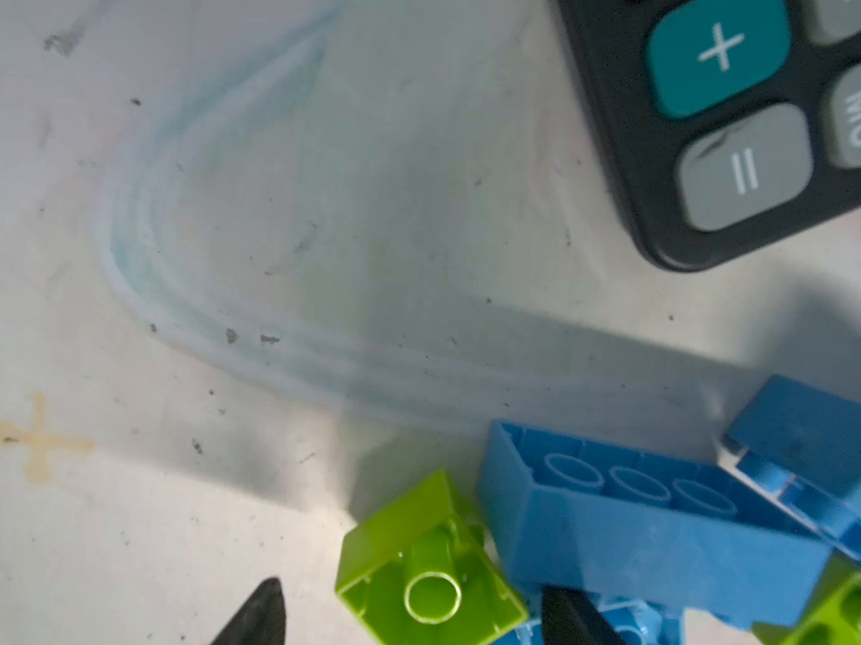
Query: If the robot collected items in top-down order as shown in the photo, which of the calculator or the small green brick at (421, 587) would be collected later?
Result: the small green brick
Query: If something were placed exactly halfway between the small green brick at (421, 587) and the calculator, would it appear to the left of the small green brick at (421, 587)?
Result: no
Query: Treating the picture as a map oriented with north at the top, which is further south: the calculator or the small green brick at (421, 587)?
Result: the small green brick
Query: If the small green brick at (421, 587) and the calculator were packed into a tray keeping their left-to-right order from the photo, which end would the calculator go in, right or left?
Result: right
